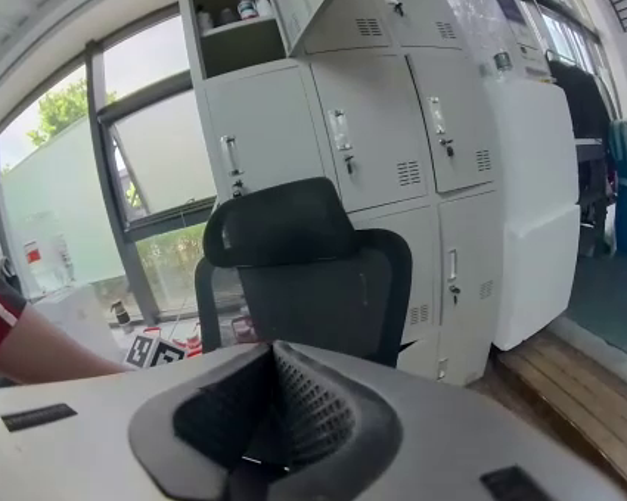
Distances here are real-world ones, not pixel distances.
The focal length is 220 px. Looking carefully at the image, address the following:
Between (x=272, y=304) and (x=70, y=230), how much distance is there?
6.053ft

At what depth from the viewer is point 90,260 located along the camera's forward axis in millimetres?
1172

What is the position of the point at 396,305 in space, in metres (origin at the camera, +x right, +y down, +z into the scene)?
(0.160, 0.106, 0.427)

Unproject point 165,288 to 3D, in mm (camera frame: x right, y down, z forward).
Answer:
(-1044, 289, 1375)

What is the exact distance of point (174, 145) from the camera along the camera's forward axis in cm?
115.6

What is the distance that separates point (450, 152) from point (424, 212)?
0.625ft

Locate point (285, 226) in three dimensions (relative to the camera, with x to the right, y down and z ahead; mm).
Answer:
(-58, -51, 464)

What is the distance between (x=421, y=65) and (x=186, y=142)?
4.290 ft

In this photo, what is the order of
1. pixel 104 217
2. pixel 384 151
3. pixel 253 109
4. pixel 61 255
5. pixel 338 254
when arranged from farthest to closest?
pixel 104 217 > pixel 61 255 > pixel 384 151 > pixel 253 109 > pixel 338 254

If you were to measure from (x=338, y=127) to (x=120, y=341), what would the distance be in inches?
70.31

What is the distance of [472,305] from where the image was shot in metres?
0.764

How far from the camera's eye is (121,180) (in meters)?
1.131

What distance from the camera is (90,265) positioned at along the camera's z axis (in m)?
1.183

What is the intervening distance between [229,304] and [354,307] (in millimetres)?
319

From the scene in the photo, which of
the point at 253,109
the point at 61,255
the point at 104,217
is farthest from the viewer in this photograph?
the point at 104,217

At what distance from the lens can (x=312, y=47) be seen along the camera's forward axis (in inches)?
19.03

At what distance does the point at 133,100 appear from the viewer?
0.953 meters

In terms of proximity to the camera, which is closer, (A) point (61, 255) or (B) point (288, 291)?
(B) point (288, 291)

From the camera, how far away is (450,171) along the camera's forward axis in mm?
621

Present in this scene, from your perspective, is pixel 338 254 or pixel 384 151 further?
pixel 384 151

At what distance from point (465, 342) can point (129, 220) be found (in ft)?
6.411

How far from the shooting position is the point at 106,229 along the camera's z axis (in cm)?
114.3

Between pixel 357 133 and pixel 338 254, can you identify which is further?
pixel 357 133
